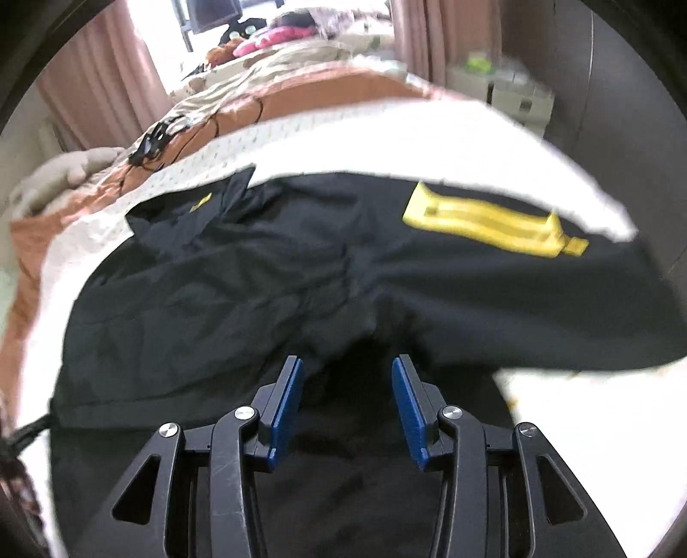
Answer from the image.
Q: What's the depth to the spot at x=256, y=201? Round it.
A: approximately 0.31 meters
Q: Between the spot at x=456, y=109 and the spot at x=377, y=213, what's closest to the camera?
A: the spot at x=377, y=213
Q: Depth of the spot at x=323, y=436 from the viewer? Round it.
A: approximately 0.16 meters
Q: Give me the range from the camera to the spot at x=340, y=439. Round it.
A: approximately 0.15 meters
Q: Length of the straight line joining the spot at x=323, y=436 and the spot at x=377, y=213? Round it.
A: approximately 0.21 meters
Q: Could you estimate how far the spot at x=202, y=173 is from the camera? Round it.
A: approximately 0.43 meters
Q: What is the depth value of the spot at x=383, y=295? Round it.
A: approximately 0.20 meters
